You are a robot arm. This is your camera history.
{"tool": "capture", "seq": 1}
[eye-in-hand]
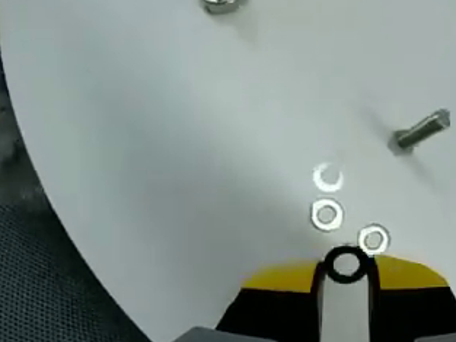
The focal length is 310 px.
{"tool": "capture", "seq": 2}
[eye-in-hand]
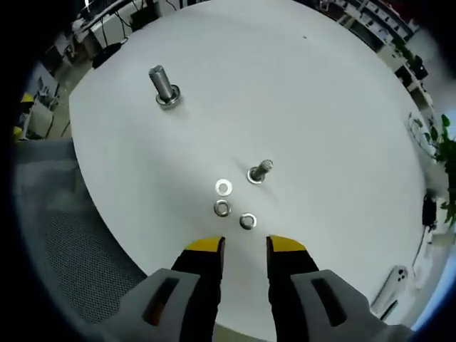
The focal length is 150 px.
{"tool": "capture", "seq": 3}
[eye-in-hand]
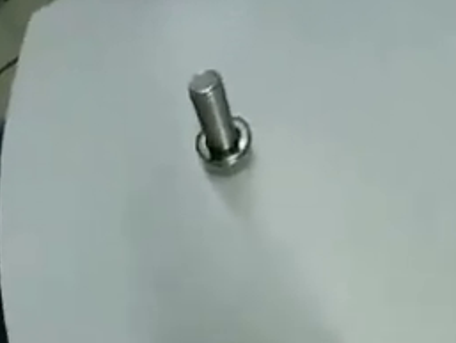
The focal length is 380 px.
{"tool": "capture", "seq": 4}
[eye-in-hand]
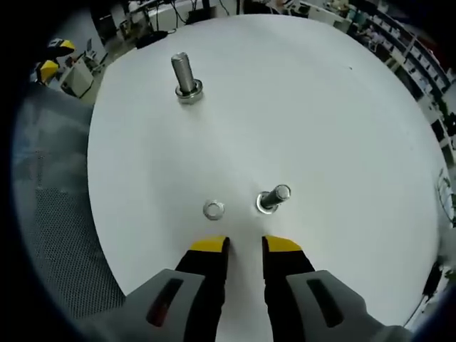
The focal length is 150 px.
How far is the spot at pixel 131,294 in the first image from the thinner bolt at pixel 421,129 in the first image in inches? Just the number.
8.2
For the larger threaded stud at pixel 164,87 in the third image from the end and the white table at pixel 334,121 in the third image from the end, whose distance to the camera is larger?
white table
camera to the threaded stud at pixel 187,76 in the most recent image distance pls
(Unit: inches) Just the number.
5.6
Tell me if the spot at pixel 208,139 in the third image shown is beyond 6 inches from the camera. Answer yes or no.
Yes.
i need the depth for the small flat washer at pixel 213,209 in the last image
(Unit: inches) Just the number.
5.3
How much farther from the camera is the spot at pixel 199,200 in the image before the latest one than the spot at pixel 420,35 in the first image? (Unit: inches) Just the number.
2.7
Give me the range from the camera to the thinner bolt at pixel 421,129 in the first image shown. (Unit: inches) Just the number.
5.2
